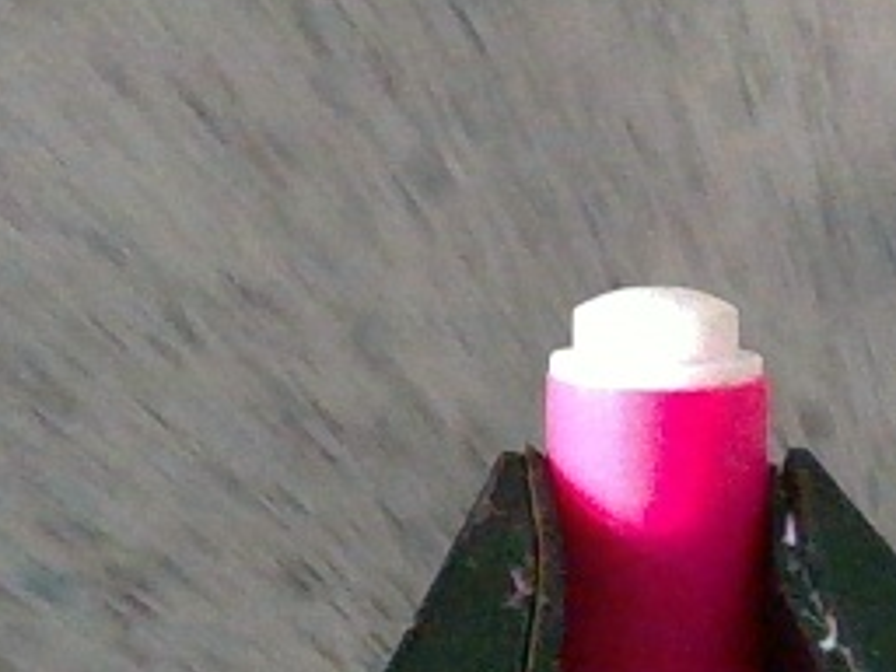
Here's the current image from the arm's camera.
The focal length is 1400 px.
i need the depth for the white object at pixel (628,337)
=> 9.0 cm
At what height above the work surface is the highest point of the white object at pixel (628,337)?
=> 9.1 cm
